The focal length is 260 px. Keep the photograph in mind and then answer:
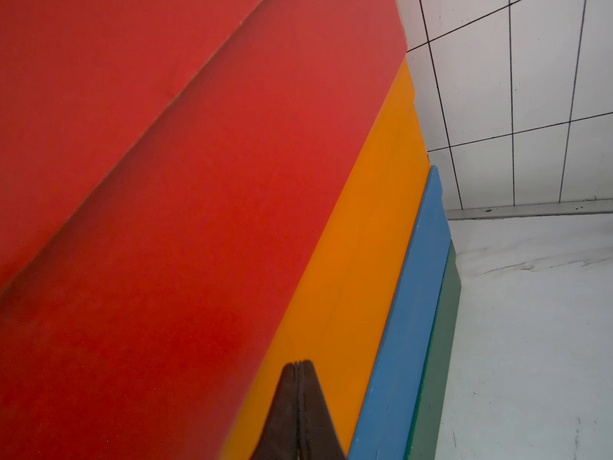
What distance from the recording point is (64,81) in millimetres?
57

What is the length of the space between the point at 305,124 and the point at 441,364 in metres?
0.36

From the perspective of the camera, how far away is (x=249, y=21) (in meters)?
0.10

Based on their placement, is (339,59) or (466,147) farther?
(466,147)

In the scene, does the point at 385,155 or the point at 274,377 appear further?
the point at 385,155

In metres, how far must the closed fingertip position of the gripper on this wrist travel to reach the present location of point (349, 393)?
0.10

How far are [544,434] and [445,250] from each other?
213mm

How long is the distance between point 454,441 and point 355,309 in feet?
0.97

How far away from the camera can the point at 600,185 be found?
1.292 feet

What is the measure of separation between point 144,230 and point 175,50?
0.164 feet

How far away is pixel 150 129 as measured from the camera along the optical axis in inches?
2.83

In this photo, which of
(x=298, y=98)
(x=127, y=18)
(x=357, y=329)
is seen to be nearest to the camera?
(x=127, y=18)

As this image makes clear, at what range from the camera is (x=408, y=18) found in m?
0.32

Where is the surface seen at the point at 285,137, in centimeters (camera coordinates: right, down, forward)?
(-0.9, -3.8, 11.3)

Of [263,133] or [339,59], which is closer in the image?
[263,133]

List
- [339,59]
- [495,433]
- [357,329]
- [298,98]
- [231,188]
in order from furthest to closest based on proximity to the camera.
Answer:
[495,433] > [357,329] > [339,59] > [298,98] > [231,188]

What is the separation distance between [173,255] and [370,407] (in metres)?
0.18

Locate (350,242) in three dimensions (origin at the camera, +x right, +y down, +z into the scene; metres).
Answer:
(0.028, 0.007, 0.166)

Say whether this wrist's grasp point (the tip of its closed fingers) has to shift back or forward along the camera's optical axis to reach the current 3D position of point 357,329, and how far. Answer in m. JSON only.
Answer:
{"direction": "forward", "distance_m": 0.083}

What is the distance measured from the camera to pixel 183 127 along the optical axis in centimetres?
7.9

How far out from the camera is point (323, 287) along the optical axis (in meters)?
0.15

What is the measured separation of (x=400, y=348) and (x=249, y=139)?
21.7cm

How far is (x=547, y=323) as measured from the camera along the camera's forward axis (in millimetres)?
350

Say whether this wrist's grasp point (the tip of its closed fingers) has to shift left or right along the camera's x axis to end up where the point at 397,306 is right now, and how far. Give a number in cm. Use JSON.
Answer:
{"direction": "right", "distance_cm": 8.0}

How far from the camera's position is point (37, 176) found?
2.18 inches

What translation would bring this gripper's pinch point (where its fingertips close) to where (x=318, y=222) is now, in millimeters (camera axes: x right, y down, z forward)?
(8, -54, 40)

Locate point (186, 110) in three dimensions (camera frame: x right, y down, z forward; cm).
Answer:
(-3.8, -3.5, 7.9)
